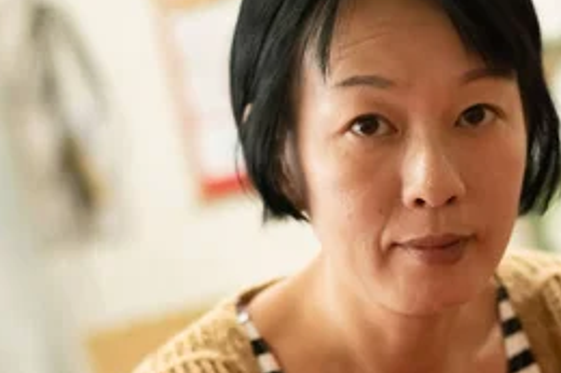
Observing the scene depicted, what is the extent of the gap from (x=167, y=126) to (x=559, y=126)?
239cm

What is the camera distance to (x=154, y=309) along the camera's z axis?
3668mm

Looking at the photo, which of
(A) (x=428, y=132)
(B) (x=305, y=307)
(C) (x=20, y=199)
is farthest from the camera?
(C) (x=20, y=199)

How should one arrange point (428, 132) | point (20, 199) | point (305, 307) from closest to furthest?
point (428, 132) < point (305, 307) < point (20, 199)

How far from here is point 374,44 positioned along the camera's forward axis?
43.4 inches

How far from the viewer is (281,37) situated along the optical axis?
3.81 ft

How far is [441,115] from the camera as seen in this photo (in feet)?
3.61

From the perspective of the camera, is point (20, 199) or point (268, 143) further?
point (20, 199)

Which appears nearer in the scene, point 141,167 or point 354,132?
point 354,132

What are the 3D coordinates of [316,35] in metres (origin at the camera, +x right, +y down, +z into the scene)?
(0.03, -0.12, 1.14)

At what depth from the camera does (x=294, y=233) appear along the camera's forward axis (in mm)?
3629

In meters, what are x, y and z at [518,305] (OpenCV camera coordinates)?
(0.23, 0.11, 1.36)

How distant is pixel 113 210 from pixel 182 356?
239 cm

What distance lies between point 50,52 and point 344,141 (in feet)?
8.64

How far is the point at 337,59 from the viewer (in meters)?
1.12

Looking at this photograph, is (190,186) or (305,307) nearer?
(305,307)

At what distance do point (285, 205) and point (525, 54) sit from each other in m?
0.27

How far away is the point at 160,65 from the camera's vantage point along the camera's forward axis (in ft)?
12.0

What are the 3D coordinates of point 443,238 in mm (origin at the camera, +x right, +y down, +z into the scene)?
(126, 40, 1097)

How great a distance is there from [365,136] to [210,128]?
8.31 feet

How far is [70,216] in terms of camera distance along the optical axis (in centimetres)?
369

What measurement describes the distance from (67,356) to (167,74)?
2.52 feet

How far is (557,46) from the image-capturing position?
139 inches
